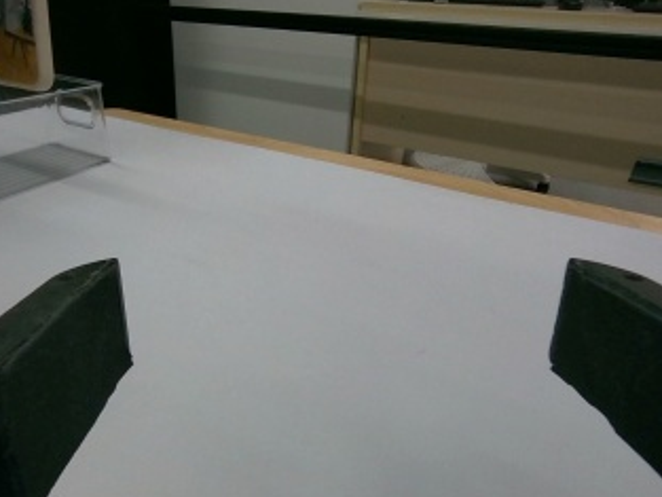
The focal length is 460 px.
Camera-to-spot at pixel (x=612, y=115) range? Reply in plain English. -> Estimated at 1.25 m.
Give the depth of the spot at pixel (x=221, y=91) relative to the camera. Reply in plain English. -> The camera is 1.69 m from the spot at pixel (x=221, y=91).
Please verify whether the lens is less than 2.1 m from the spot at pixel (x=603, y=60). Answer yes or no. -> Yes.
Is the spot at pixel (x=244, y=341) more distant from the camera than 0.5 m? Answer yes or no. -> No.
